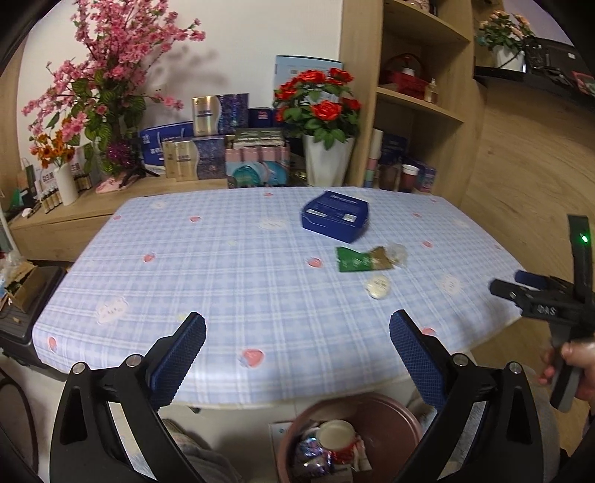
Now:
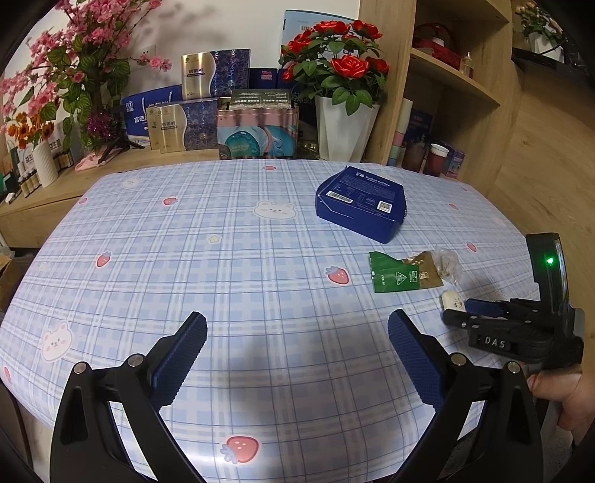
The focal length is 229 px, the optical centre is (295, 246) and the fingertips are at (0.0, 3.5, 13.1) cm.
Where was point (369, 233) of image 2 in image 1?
[338, 236]
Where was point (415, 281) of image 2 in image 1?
[368, 265]
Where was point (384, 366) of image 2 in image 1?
[344, 312]
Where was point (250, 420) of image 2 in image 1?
[257, 340]
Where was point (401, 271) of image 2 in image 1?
[357, 258]
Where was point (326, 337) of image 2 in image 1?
[305, 295]
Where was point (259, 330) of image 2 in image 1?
[263, 291]
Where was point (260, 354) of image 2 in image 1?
[263, 304]
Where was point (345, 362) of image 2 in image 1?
[317, 309]
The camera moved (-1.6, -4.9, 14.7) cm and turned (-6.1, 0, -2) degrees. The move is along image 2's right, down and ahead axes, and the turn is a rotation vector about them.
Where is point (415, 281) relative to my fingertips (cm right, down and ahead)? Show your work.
In image 1: (368, 265)
Lens distortion: too large to triangulate
Depth ≈ 25.1 cm
Right of the camera ≈ 14.6 cm
Down from the camera ≈ 4.3 cm
From the fingertips = (right, down, depth) − fingertips = (14.6, 4.3, 25.1) − (0.0, 3.5, 13.1) = (14.6, 0.8, 12.0) cm
Between the fingers? no
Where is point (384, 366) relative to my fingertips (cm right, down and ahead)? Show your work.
In image 1: (344, 312)
Lens distortion: too large to triangulate
Depth ≈ 18.4 cm
Right of the camera ≈ 8.4 cm
Down from the camera ≈ 11.3 cm
From the fingertips = (right, down, depth) − fingertips = (8.4, 11.3, 18.4) − (0.0, 3.5, 13.1) = (8.4, 7.8, 5.3) cm
Between the fingers? no
